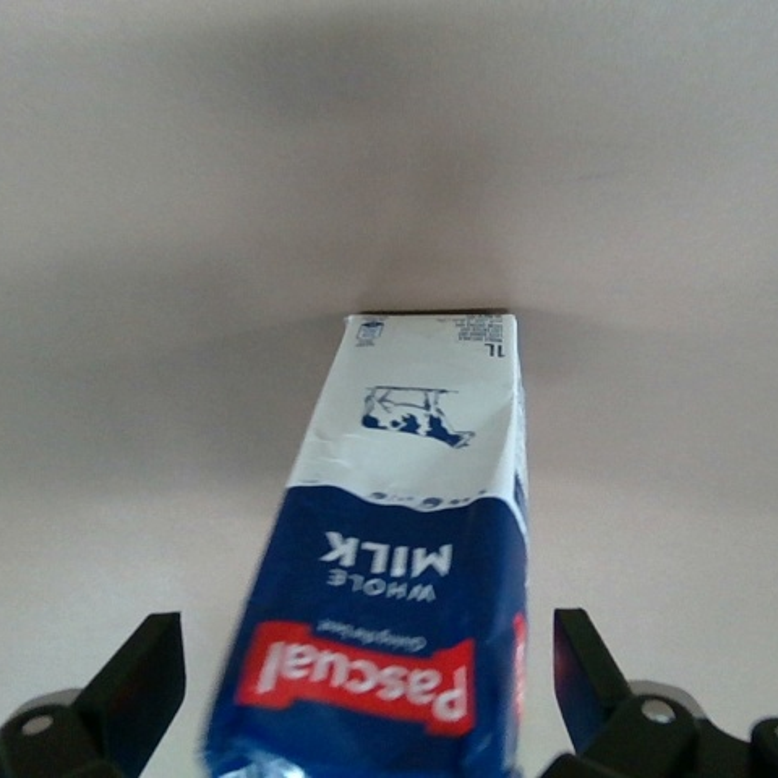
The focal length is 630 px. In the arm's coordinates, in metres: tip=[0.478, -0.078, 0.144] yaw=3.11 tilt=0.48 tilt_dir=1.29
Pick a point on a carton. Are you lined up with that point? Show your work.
Carton: pixel (389, 598)
Spot straight below the gripper: (369, 619)
Error right in the picture ≈ 0.005 m
Error up in the picture ≈ 0.004 m
Picture right, in the arm's axes = (cos(yaw), sin(yaw)) = (cos(3.11), sin(3.11)) = (-1.000, 0.032)
Picture up, in the arm's axes = (-sin(yaw), cos(yaw)) = (-0.032, -1.000)
Move = error right * picture right + error up * picture up = 0.005 * (-1.000, 0.032) + 0.004 * (-0.032, -1.000) = (-0.005, -0.004) m
New position = tip + move = (0.478, -0.078) + (-0.005, -0.004) = (0.473, -0.082) m
Length of the move = sqrt((-0.005)^2 + (-0.004)^2) = 0.006 m
Lined up (within 0.02 m)? 0.006 < 0.02, so yes
